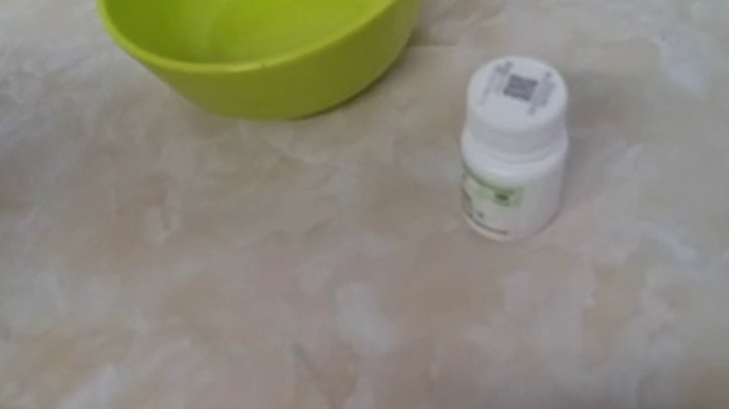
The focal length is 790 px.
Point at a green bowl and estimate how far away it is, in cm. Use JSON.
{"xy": [272, 17], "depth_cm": 28.2}
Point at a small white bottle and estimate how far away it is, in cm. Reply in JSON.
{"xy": [516, 141], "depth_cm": 19.4}
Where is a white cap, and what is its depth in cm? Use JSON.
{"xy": [516, 94], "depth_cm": 19.5}
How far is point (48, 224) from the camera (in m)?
0.268
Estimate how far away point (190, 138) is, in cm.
27.3
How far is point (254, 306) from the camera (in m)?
0.238
